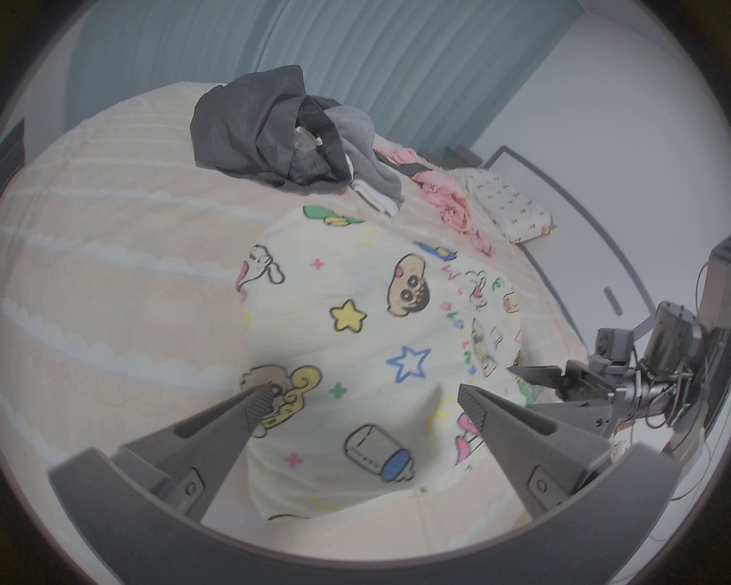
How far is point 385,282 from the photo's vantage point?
132 millimetres

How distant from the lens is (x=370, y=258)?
13.4 centimetres

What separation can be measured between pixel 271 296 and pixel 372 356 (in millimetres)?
66

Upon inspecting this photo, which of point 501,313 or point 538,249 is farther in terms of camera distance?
point 538,249

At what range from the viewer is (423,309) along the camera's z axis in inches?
5.27

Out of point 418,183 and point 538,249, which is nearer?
point 418,183

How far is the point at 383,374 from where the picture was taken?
3.99 inches

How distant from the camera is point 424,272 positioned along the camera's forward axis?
15.0 cm

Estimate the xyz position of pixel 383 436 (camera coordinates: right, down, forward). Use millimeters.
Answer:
(9, 68, 81)

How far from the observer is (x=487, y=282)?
0.200m

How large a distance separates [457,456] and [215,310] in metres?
0.173

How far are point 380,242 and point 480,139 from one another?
6.335ft

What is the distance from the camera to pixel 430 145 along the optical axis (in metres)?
1.374

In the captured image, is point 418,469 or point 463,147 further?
point 463,147

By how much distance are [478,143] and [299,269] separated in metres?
1.978

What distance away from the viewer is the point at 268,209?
0.190m

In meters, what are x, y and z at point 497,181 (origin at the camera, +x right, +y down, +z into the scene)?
(0.869, -0.726, 1.032)

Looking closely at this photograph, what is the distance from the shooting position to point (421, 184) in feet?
1.852

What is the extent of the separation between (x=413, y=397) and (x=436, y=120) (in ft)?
5.952

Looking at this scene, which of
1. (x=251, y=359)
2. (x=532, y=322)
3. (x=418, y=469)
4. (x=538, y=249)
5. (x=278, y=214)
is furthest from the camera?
(x=538, y=249)

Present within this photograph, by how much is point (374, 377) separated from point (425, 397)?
0.031 metres

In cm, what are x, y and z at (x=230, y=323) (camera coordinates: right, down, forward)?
(-8.8, 2.1, 11.4)

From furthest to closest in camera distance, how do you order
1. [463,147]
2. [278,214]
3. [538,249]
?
[463,147] → [538,249] → [278,214]
